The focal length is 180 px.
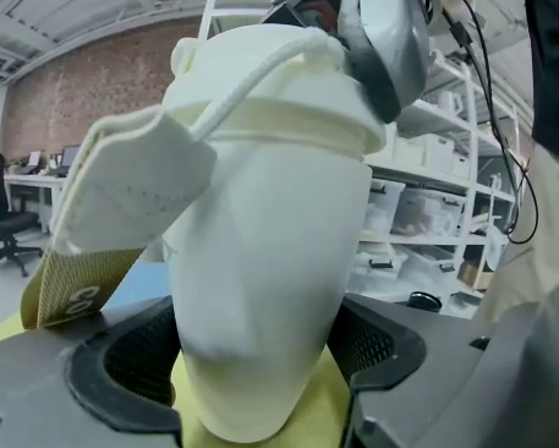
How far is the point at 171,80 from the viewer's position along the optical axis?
1.243 metres

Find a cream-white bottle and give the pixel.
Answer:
(264, 263)

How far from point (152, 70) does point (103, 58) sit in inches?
31.79

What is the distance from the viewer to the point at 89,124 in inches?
46.80

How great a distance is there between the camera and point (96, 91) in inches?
43.42

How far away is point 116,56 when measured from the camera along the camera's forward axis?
3.422 ft

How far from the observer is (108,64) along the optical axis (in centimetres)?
104.5

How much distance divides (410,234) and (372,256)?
0.290m

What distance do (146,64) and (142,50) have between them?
0.672ft

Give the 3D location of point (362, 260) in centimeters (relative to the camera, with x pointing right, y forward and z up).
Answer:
(51.9, 113.5, -22.9)

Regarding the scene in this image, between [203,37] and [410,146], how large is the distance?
4.691 ft

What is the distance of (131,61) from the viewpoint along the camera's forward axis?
1.101 m

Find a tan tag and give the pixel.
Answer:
(80,287)

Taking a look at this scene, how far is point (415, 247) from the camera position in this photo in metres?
1.265

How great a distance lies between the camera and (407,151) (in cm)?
103.0

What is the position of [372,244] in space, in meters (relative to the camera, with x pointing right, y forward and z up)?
(0.595, 1.156, -0.135)
